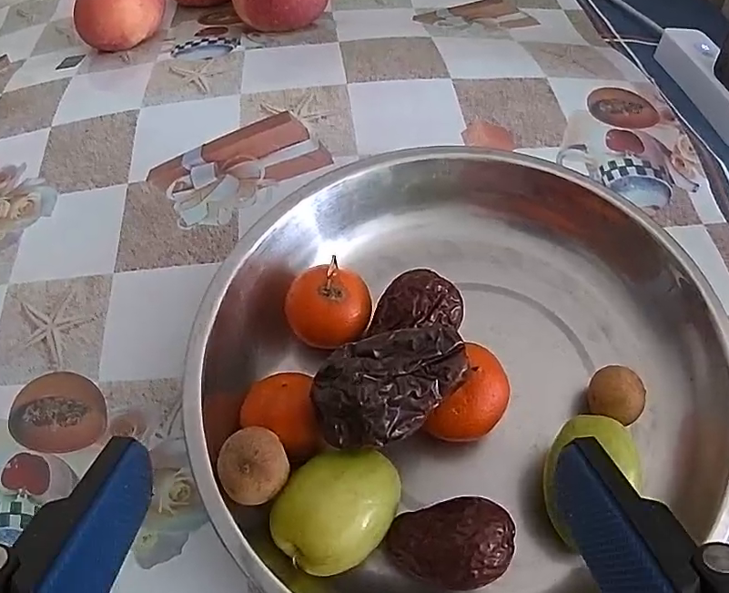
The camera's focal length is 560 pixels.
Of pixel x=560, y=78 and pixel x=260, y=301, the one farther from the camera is pixel x=560, y=78.
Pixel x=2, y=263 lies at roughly 26.3 centimetres from the camera.
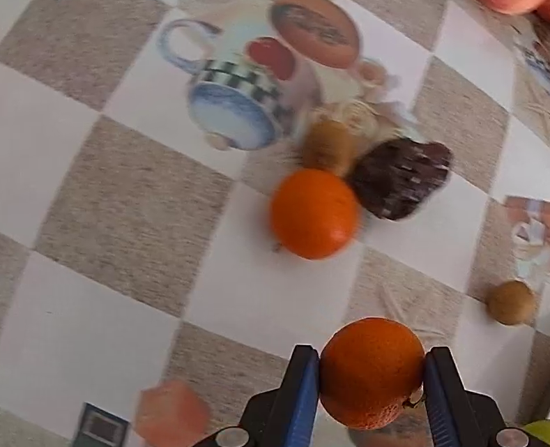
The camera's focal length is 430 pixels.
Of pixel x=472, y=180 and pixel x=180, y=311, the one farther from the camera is pixel x=472, y=180.
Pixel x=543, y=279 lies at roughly 22.6 centimetres from the camera.
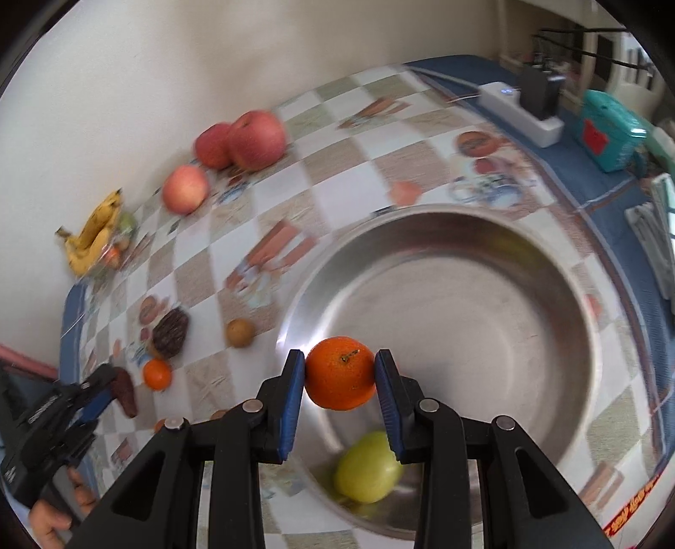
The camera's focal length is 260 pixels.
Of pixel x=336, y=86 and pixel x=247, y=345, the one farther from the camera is pixel x=336, y=86.
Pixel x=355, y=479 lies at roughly 11.6 centimetres from the camera.
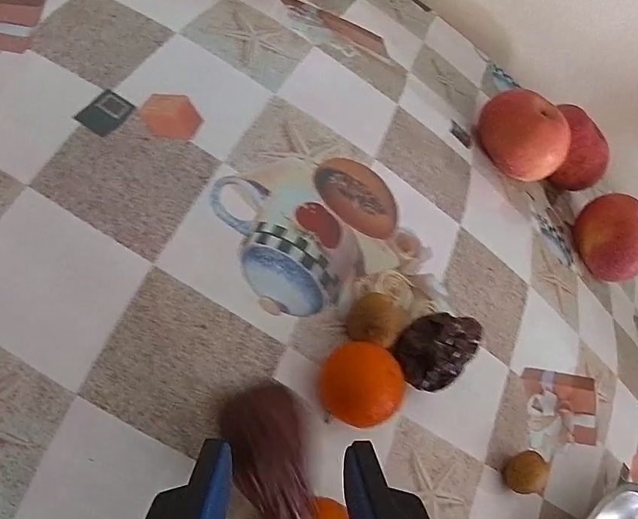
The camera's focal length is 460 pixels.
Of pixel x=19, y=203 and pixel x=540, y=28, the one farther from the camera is pixel x=540, y=28.
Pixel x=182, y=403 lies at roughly 16.0 centimetres from the camera.
